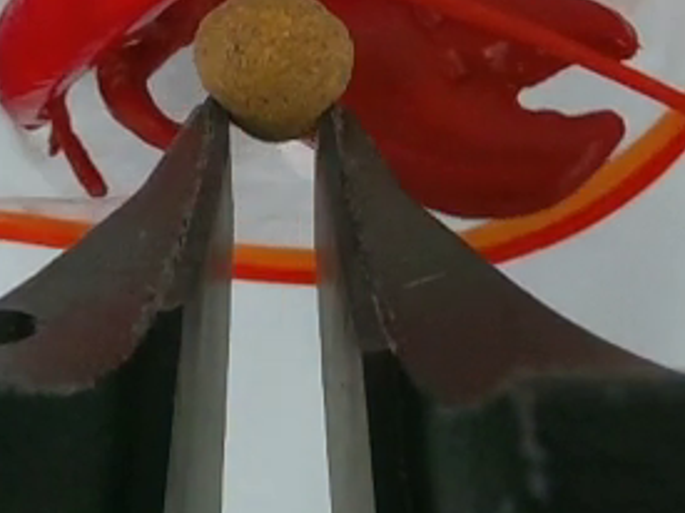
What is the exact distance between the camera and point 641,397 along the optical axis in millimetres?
41

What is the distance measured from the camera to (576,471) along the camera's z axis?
40 millimetres

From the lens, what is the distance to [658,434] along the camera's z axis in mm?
40

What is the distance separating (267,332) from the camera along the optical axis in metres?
0.379

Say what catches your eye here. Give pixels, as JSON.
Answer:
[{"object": "small brown ball", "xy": [275, 61]}, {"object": "red lobster", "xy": [486, 105]}]
